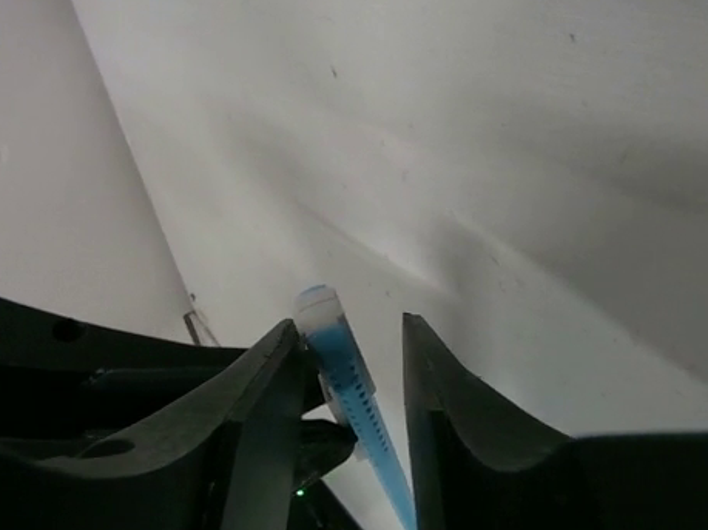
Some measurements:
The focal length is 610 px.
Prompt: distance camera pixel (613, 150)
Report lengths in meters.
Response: 0.112m

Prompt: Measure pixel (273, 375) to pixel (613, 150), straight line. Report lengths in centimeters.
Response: 7.5cm

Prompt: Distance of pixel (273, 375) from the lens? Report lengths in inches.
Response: 4.1in

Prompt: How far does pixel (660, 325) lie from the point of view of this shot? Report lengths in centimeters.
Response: 12.2cm

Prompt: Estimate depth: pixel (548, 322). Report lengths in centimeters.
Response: 15.4cm

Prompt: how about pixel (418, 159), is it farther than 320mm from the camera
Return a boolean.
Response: False

